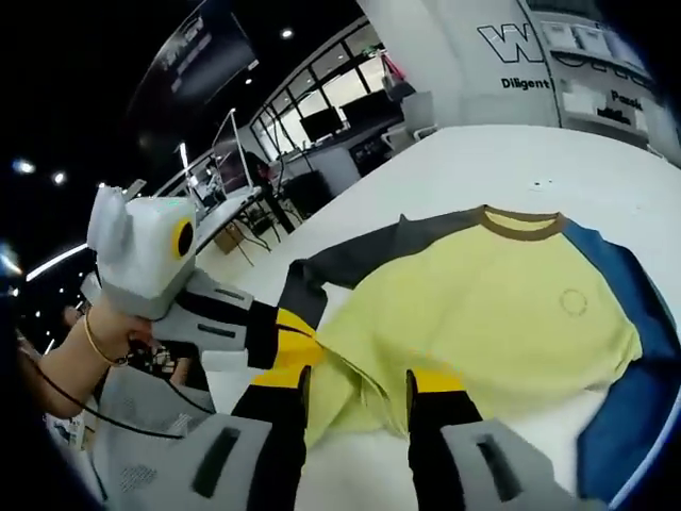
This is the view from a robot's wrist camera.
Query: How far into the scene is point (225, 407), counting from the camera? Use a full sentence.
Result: Point (225, 407) has a depth from the camera of 220 millimetres.
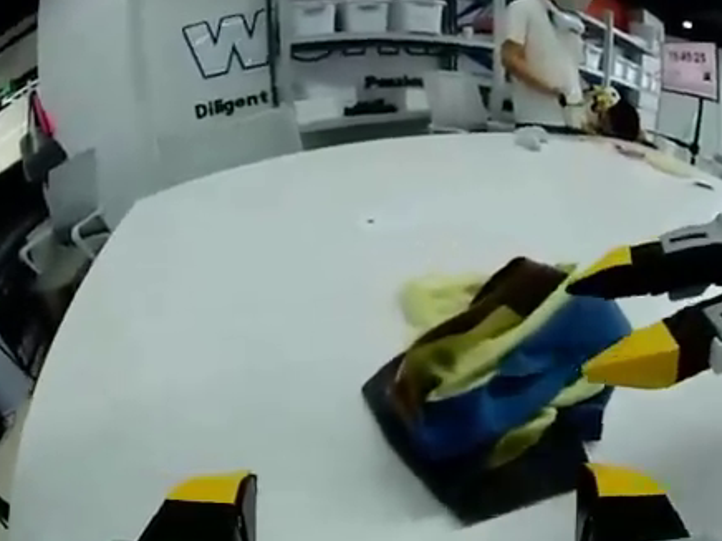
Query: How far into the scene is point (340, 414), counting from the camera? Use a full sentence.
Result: Point (340, 414) has a depth from the camera of 227 millimetres.
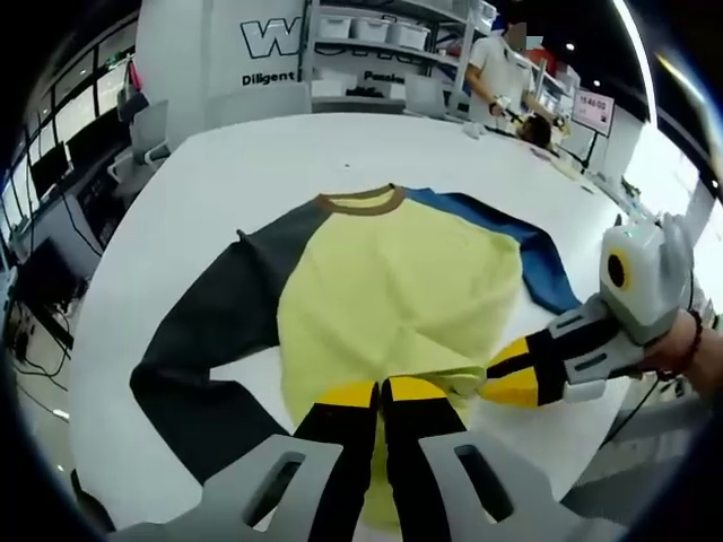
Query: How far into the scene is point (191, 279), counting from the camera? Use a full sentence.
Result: Point (191, 279) has a depth from the camera of 210 millimetres.
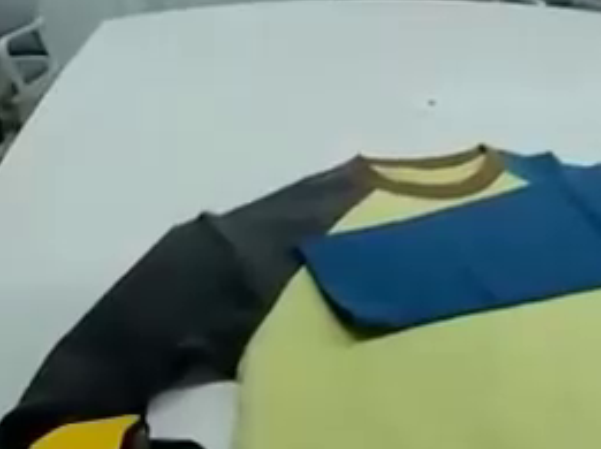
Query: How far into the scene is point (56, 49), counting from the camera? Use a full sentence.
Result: Point (56, 49) has a depth from the camera of 2168 millimetres.
